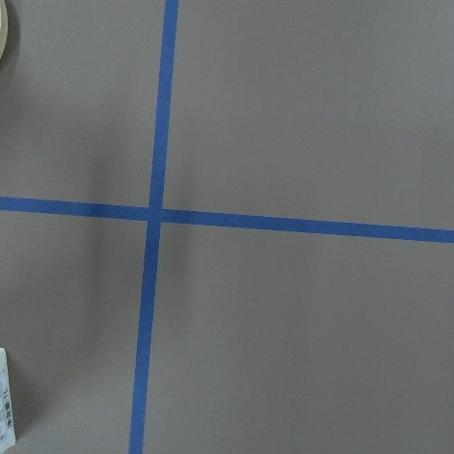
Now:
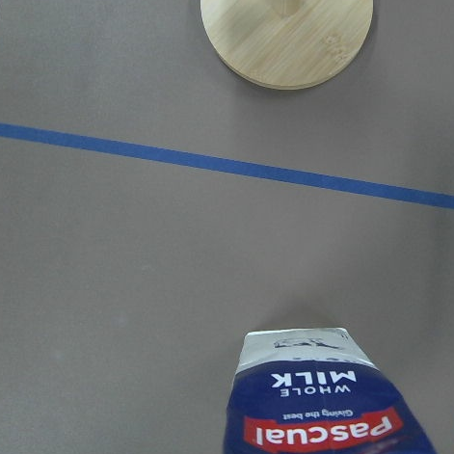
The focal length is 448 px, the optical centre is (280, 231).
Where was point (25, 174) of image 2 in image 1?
out of view
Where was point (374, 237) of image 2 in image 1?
[29, 253]
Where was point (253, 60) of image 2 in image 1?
out of view
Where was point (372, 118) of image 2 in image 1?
[19, 132]
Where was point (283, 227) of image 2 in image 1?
out of view
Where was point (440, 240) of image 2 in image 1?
[96, 251]
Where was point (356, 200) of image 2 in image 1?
[7, 217]
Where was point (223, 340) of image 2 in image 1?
out of view
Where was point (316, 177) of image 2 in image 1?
out of view
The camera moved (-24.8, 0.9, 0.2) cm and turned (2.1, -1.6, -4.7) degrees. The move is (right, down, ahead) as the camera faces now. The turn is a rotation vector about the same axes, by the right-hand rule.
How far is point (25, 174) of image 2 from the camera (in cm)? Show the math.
Same point in image 1: out of view, so can't triangulate
Depth ≈ 32.8 cm
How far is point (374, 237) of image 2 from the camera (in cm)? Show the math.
Same point in image 1: (29, 253)
Lens distortion: small
With the camera's turn undone = (29, 253) rotated by (-2.1, 1.6, 4.7) degrees = (43, 249)
Parallax in x = 43 - 374 = -331 px
Pixels from centre = 43 - 280 = -237 px
Depth = (focal length × move right - pixels from centre × move ahead) / parallax = (448 × (-24.8) - (-237) × 0.2) / (-331) = (-11110.4 - (-47.4)) / (-331) = -11063 / (-331) = 33.4 cm
